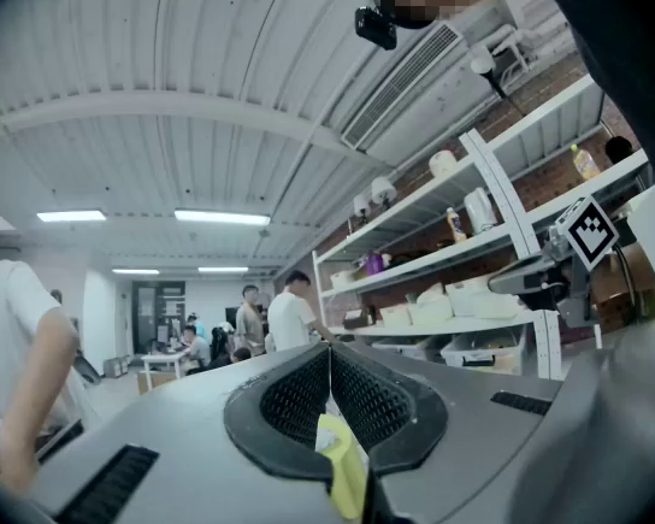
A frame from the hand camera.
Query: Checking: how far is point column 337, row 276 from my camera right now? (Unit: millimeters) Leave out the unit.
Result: 1956
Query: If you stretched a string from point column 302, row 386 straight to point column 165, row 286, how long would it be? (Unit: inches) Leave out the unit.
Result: 253.4
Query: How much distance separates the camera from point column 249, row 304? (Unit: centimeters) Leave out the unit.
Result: 251.4
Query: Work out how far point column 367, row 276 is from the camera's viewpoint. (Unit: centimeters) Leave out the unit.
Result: 162.3
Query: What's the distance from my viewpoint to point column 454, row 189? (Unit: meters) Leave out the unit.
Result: 1.085
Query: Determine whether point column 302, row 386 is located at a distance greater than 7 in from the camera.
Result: No
